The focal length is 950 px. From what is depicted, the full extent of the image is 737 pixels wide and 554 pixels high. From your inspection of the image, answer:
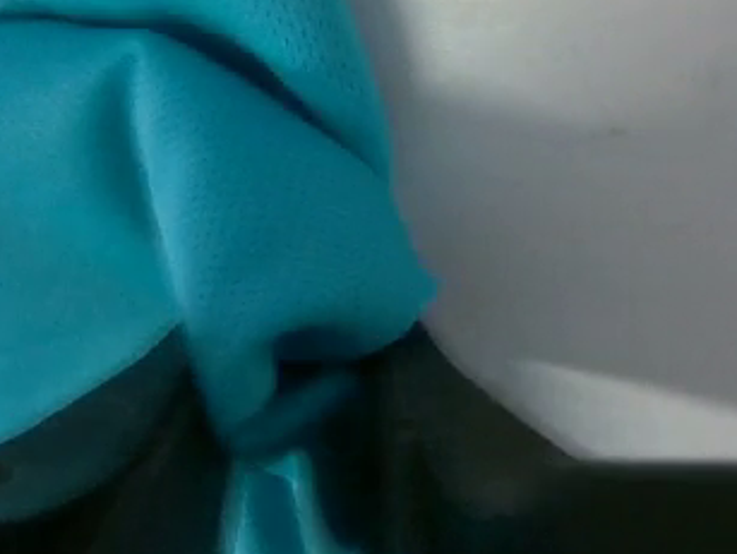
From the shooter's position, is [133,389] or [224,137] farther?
[224,137]

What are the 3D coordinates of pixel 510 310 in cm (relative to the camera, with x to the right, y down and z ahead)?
(2.1, 0.5, 14.0)

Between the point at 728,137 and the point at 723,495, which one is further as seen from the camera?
the point at 728,137

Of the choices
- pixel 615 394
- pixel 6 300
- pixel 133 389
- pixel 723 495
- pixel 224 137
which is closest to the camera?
pixel 723 495

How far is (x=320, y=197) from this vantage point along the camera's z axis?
120 mm

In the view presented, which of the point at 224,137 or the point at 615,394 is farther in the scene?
the point at 615,394

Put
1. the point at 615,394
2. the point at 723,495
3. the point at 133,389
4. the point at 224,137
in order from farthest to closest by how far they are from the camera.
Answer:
the point at 615,394 > the point at 224,137 > the point at 133,389 > the point at 723,495

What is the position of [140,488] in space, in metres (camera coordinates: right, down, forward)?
(-0.018, 0.016, 0.074)

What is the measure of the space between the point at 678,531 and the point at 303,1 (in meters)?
0.094

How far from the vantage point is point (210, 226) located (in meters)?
0.117

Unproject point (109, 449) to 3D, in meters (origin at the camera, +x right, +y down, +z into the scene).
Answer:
(-0.022, 0.015, 0.082)

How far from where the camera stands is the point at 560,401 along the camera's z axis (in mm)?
146

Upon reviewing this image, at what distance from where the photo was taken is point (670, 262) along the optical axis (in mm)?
124

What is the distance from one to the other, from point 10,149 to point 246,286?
51 mm

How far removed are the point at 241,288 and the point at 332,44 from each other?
3.3cm

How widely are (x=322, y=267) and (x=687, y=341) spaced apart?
51 millimetres

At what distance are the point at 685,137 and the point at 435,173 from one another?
0.111 feet

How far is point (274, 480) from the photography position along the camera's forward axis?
139 millimetres

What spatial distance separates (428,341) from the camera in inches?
4.49

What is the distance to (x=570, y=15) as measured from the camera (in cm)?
10.9

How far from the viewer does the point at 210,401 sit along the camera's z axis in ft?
0.343

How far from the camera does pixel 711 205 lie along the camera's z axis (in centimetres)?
11.7

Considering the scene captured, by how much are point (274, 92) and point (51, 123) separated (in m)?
0.037
